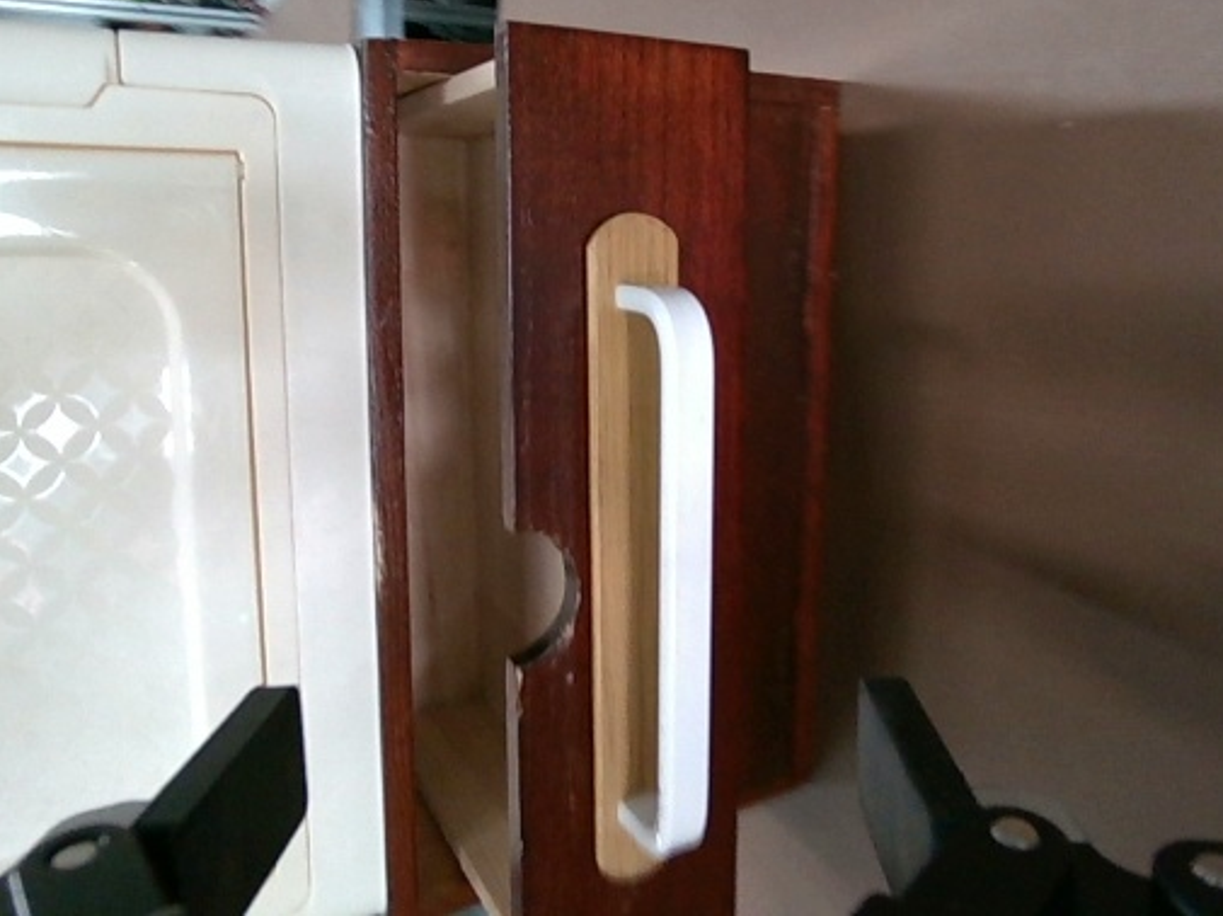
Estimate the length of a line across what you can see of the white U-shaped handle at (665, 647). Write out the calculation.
Actual span ~ 16.1 cm
Opposite edges: (664, 286), (667, 858)
Span in the image = sqrt((667 - 664)**2 + (858 - 286)**2) = 572 px
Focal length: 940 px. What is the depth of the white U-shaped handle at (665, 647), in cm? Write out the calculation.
Depth = focal length * actual span / span in the image = 940 * 16.1 / 572 = 26.5 cm
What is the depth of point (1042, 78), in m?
0.32
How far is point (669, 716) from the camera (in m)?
0.26
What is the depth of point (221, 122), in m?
0.30
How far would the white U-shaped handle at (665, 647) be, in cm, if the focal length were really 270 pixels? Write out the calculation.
Depth = focal length * actual span / span in the image = 270 * 16.1 / 572 = 7.6 cm
